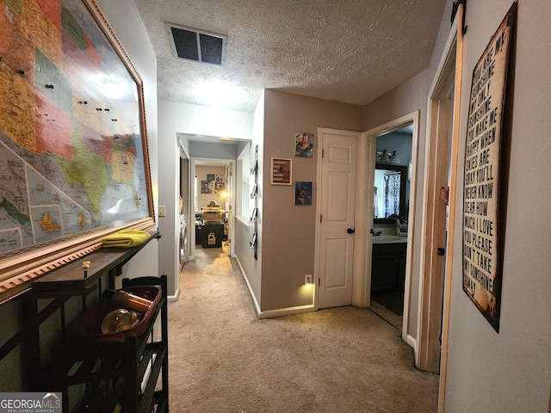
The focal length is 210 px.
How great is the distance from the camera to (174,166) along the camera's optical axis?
2.53 metres

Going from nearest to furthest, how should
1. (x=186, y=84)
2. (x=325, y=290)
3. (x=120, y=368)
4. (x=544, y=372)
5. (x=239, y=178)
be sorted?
1. (x=544, y=372)
2. (x=120, y=368)
3. (x=186, y=84)
4. (x=325, y=290)
5. (x=239, y=178)

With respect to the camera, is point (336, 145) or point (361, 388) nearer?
point (361, 388)

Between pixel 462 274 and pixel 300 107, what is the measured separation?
6.79ft

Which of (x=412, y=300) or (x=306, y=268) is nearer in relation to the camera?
(x=412, y=300)

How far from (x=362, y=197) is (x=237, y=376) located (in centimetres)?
214

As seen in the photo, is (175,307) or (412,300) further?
(175,307)

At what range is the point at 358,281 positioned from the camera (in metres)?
2.53

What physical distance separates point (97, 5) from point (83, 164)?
64 centimetres

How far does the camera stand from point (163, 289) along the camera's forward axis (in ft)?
3.39

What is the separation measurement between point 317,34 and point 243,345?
2.54 m

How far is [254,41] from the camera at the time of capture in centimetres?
150

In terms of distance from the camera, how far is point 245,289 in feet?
9.71

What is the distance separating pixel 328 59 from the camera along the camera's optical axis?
1.69m

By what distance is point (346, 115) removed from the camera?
2445 millimetres

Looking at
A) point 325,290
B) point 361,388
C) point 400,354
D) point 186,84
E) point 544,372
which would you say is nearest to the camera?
point 544,372

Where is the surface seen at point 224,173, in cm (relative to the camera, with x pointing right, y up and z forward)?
(-170, 110, 684)

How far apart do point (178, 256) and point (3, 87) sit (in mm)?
2650

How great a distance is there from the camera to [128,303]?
821 mm

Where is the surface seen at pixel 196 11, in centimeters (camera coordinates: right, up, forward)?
(-48, 119, 126)

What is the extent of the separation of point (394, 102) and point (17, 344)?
9.07ft

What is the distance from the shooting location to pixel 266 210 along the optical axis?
7.30 ft

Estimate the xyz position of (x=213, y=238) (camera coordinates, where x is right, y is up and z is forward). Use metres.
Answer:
(-1.56, -0.81, 5.14)
